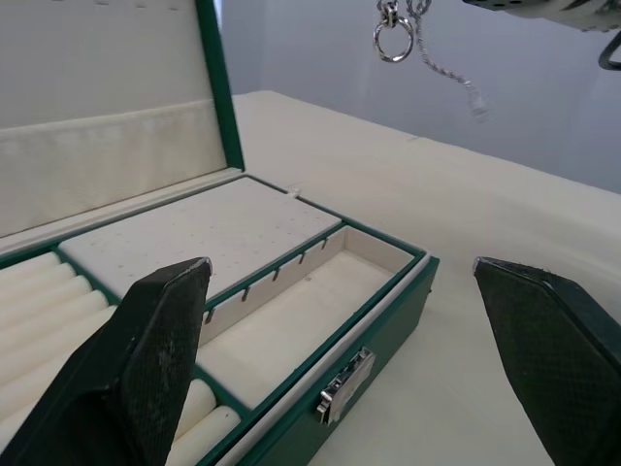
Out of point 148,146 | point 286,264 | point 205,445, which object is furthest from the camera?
point 148,146

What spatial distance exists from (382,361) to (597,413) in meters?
0.160

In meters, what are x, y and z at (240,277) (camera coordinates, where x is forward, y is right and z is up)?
(0.196, -0.034, -0.021)

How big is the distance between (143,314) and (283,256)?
151mm

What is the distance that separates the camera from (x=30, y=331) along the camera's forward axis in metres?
0.151

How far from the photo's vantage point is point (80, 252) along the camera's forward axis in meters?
0.194

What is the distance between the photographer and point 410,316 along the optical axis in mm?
228

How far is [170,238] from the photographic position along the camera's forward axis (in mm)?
215

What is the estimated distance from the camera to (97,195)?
0.236 meters

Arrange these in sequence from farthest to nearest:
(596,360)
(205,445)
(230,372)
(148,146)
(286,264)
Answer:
1. (148,146)
2. (286,264)
3. (230,372)
4. (205,445)
5. (596,360)

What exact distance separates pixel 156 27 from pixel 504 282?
26.7 centimetres

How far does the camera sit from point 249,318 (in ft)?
0.640

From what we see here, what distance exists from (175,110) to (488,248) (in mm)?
295

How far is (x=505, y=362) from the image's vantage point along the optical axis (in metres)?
0.087

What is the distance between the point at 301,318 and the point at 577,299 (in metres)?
0.143

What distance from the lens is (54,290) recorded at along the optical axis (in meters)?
0.170

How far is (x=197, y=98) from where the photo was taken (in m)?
0.283

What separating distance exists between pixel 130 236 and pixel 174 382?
15.8 centimetres

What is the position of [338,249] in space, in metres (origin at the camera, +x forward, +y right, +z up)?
(0.259, 0.021, -0.009)

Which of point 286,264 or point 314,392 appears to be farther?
point 286,264

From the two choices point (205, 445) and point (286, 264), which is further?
point (286, 264)

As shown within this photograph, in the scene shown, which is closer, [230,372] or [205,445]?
[205,445]

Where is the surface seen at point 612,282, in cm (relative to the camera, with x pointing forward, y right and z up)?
(32.3, 26.6, -4.1)
